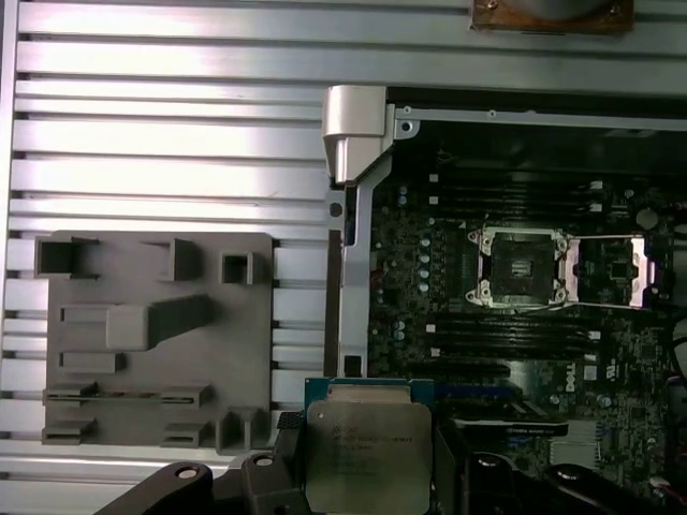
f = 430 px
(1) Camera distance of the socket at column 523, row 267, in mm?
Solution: approx. 392 mm
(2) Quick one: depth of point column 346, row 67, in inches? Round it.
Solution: approx. 17 in
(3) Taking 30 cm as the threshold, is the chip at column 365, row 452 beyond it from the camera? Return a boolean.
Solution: false
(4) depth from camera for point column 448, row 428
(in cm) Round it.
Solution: approx. 14 cm
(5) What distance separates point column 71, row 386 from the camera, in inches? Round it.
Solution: approx. 16 in
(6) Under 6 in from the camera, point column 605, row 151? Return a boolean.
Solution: false
